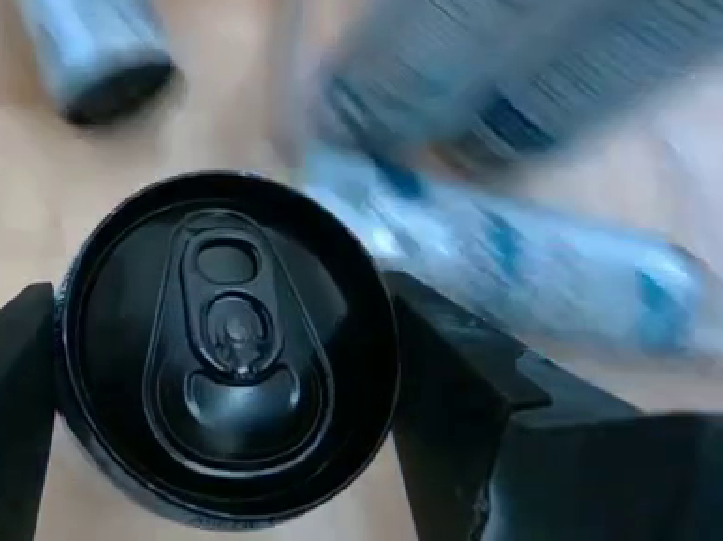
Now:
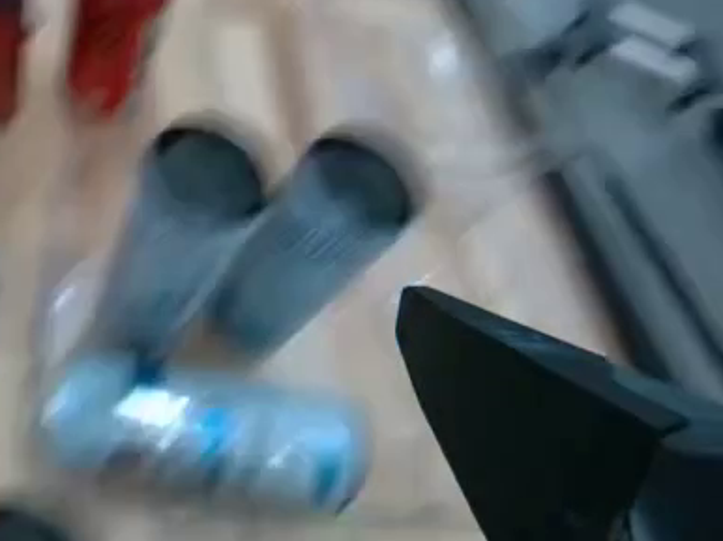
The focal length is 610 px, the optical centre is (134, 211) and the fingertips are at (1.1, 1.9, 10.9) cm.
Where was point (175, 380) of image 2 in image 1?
[436, 188]
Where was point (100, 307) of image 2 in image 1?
[320, 96]
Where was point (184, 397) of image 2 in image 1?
[458, 207]
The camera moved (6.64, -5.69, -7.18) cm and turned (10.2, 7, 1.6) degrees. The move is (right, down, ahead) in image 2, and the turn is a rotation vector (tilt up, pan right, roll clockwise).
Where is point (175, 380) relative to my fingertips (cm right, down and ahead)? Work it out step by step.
Same point in image 1: (436, 188)
Lens distortion: small
Corrected for the turn = (436, 188) rotated by (-10.2, -7, -1.6) degrees = (351, 289)
Disparity in x = 351 - 175 = 176 px
Pixels from centre = 351 - 134 = 217 px
Depth = (focal length * move right - pixels from centre * move ahead) / disparity = (610 * 6.64 - 217 * (-7.18)) / 176 = (4050.4 - (-1558.06)) / 176 = 5608.46 / 176 = 31.9 cm
Right of the camera = (x - centre x) * depth / focal length = (175 - 134) * 31.9 / 610 = 2.1 cm
Down from the camera = (y - centre y) * depth / focal length = (380 - 211) * 31.9 / 610 = 8.8 cm
From the fingertips = (right, down, depth) - fingertips = (2.1, 8.8, 31.9) - (1.1, 1.9, 10.9) = (1.0, 6.9, 21.0) cm
Would closing now pinch that exact spot? no
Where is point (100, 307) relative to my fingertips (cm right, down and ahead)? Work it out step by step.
Same point in image 1: (320, 96)
Lens distortion: small
Corrected for the turn = (320, 96) rotated by (-10.2, -7, -1.6) degrees = (237, 204)
Disparity in x = 237 - 100 = 137 px
Pixels from centre = 237 - 134 = 103 px
Depth = (focal length * move right - pixels from centre * move ahead) / disparity = (610 * 6.64 - 103 * (-7.18)) / 137 = (4050.4 - (-739.54)) / 137 = 4789.94 / 137 = 35.0 cm
Right of the camera = (x - centre x) * depth / focal length = (100 - 134) * 35.0 / 610 = -2.0 cm
Down from the camera = (y - centre y) * depth / focal length = (307 - 211) * 35.0 / 610 = 5.5 cm
From the fingertips = (right, down, depth) - fingertips = (-2.0, 5.5, 35.0) - (1.1, 1.9, 10.9) = (-3.1, 3.6, 24.1) cm
Would closing now pinch that exact spot? no
